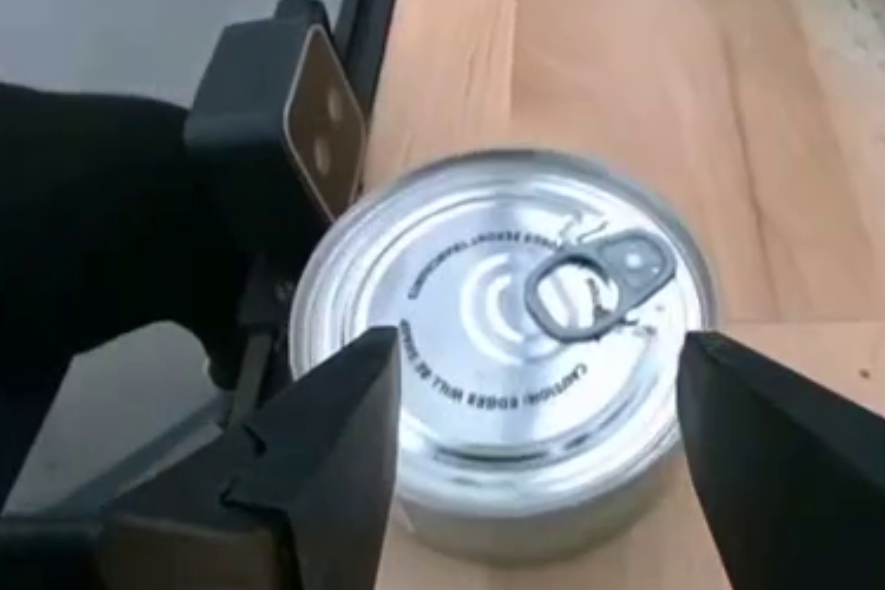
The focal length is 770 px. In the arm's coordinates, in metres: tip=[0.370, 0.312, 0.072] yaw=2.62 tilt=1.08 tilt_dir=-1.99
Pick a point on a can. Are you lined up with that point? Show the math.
Can: at (529, 267)
Where the gripper would land if lowered vertically: (559, 462)
Error right in the image ~ -0.002 m
Error up in the image ~ 0.040 m
Image right, in the arm's axes = (cos(yaw), sin(yaw)) = (cos(2.62), sin(2.62)) = (-0.867, 0.498)
Image up, in the arm's axes = (-sin(yaw), cos(yaw)) = (-0.498, -0.867)
Move = error right * image right + error up * image up = -0.002 * (-0.867, 0.498) + 0.040 * (-0.498, -0.867) = (-0.018, -0.036) m
Goal = tip + move = (0.370, 0.312) + (-0.018, -0.036) = (0.352, 0.276) m
Distance to move = sqrt((-0.018)**2 + (-0.036)**2) = 0.040 m
Lined up (within 0.02 m)? 0.040 >= 0.02, so no
